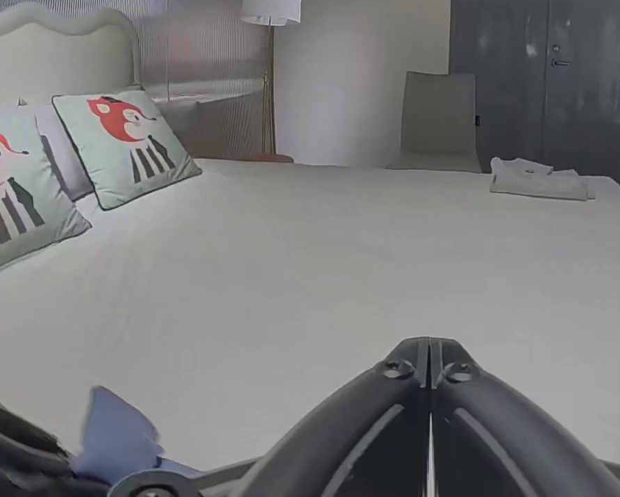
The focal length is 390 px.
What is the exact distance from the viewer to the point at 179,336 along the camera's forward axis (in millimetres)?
552

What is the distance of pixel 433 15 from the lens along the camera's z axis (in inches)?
91.33

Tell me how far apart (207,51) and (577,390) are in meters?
2.44

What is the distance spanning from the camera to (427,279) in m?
0.63

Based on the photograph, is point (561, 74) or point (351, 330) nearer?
point (351, 330)

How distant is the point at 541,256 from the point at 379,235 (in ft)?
1.08

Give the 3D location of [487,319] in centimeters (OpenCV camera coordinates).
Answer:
(24.0, 10.7, 51.2)

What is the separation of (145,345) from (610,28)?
3.10m

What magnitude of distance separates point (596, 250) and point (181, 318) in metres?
0.75

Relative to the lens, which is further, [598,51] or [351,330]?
[598,51]

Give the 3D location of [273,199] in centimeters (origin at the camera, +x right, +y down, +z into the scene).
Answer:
(-10.3, -13.1, 109.1)

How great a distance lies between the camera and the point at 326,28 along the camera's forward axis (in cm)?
260.9

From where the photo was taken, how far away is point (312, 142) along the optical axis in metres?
2.97

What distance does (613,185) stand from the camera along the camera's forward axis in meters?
0.97

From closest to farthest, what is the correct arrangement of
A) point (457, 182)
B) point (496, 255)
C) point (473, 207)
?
1. point (496, 255)
2. point (473, 207)
3. point (457, 182)

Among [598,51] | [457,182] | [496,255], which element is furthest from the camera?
[598,51]

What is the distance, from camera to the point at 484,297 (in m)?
0.56

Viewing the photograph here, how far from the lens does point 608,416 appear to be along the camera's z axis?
1.022ft

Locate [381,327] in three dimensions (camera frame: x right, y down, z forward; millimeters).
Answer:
(93, 109, 533)

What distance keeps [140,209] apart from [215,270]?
48.1 centimetres

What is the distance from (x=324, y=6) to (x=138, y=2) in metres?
1.49

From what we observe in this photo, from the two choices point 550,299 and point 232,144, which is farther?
point 232,144

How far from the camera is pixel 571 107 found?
2.22 meters
